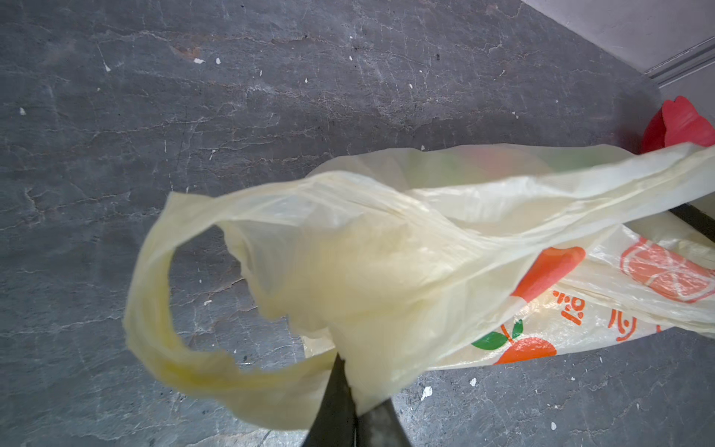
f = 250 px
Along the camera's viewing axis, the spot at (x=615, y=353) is 317 mm out.
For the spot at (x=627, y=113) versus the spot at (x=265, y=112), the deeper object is the spot at (x=627, y=113).
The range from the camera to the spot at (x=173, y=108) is 190 mm.
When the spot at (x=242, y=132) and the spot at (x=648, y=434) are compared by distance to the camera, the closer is the spot at (x=242, y=132).
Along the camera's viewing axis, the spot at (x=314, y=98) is 235 mm out.
